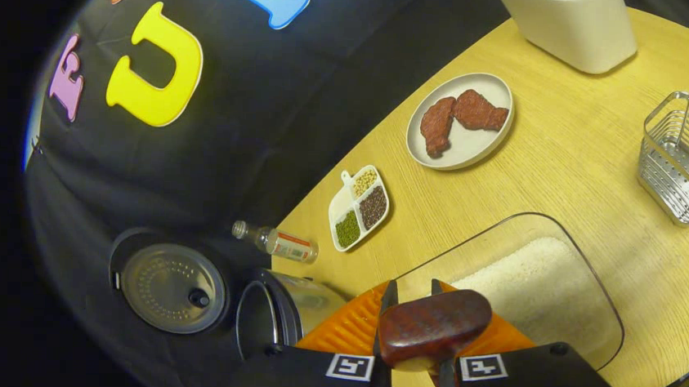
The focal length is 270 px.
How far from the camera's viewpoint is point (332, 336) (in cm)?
9.6

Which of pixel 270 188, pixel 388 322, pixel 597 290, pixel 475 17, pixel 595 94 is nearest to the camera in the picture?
pixel 388 322

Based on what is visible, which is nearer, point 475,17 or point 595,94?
point 595,94

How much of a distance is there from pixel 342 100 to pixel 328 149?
150mm

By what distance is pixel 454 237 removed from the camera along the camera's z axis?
0.330m

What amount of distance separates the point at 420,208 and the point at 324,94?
382mm

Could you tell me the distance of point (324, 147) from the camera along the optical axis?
0.679 metres

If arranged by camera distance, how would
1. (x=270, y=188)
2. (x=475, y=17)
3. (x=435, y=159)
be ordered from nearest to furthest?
(x=435, y=159), (x=475, y=17), (x=270, y=188)

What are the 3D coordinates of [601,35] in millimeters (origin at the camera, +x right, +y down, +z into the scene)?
(283, -215, 135)

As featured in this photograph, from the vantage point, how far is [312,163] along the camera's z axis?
0.707 metres

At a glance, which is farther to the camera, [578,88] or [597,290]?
[578,88]

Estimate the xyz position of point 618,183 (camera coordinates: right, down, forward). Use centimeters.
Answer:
(28.5, -0.6, 16.4)

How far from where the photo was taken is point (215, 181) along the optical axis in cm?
68.0

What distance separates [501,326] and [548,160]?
0.896 ft

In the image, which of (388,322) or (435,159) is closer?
(388,322)

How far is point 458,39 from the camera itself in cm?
50.0

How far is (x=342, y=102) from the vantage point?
0.600m

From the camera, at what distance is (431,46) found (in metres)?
0.514

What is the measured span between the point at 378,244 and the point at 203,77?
57.0 centimetres

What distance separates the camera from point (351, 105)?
0.610 meters

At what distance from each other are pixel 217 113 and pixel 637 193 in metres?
0.780

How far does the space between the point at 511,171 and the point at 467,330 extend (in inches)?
11.78

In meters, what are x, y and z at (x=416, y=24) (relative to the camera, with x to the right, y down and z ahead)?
(0.138, -0.444, 0.473)
